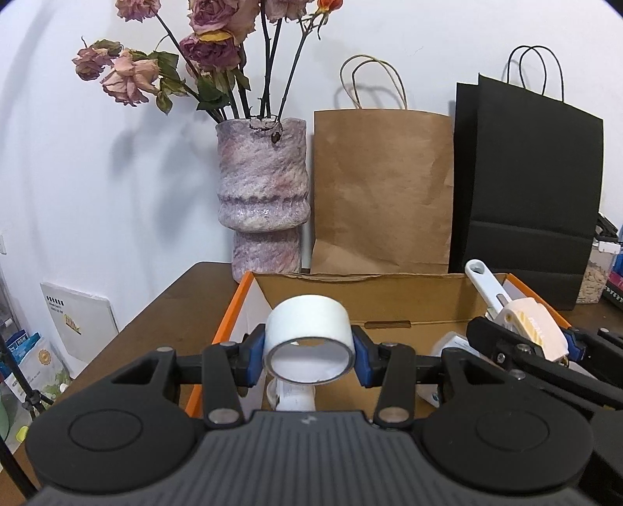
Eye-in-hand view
(1) Nudging the box seen at 414,310 so it sits nearer the image's vertical centre line means moving it which way, left or right?
Solution: left
(2) In a selfie-style mirrored version of this photo, is the black paper bag seen at 528,153 on the right side?
Solution: no
